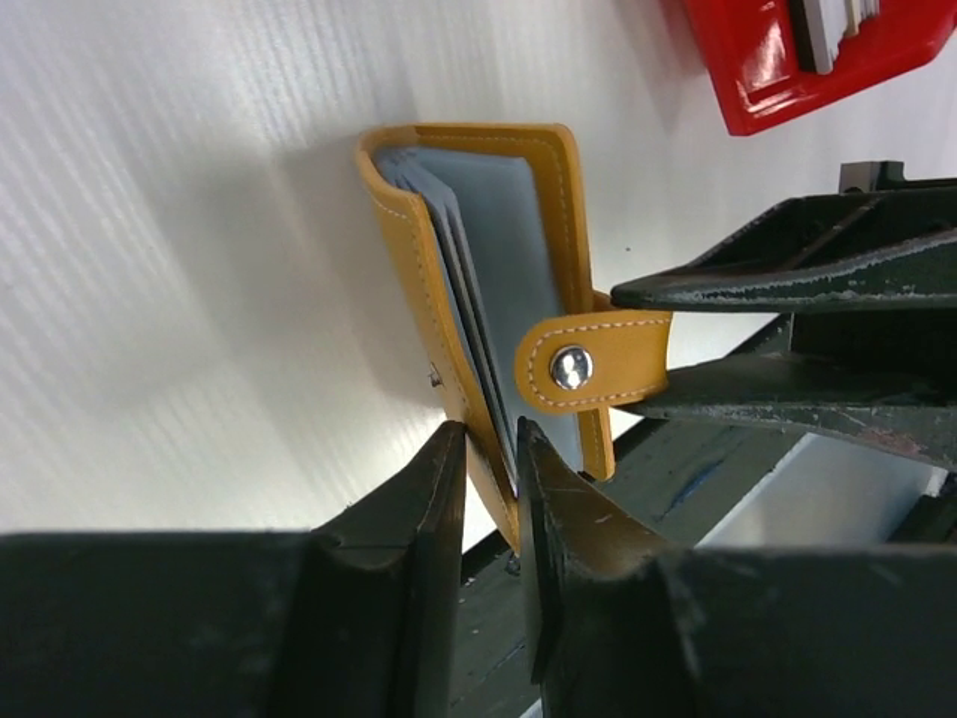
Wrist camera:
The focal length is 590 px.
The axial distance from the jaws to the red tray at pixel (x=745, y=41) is 136 mm.
